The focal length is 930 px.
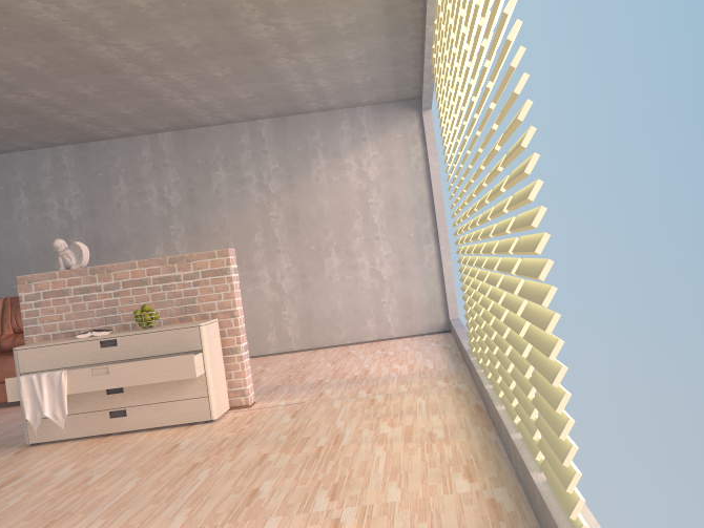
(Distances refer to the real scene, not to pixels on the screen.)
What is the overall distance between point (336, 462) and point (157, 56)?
12.0 feet

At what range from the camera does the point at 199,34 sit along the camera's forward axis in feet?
20.2

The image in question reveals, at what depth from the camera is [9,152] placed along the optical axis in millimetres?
10022

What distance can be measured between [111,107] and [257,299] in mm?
2610

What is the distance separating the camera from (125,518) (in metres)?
3.65

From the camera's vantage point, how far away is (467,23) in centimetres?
333

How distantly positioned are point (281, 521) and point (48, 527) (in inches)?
39.9

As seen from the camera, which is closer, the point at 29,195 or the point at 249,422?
the point at 249,422

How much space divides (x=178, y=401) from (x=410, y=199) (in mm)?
4578

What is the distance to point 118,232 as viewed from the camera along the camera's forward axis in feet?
32.7

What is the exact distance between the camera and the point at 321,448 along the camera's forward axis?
4.45 meters

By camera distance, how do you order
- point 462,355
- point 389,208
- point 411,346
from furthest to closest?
point 389,208 → point 411,346 → point 462,355

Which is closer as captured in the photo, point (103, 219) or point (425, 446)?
point (425, 446)

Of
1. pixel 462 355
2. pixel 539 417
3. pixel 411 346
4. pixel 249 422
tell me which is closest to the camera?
pixel 539 417

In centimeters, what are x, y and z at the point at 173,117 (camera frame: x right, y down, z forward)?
(-170, -141, 908)

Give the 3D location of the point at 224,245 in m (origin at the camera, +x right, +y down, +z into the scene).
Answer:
(-1.33, -0.20, 9.89)

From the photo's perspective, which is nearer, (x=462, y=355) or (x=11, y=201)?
(x=462, y=355)

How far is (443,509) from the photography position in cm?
310

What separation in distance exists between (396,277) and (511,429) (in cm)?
623

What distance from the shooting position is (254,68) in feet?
24.2

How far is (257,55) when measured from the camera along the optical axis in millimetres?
6934

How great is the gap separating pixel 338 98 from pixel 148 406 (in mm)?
4320

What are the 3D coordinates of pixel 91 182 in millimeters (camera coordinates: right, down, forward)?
(-2718, -860, 9976)
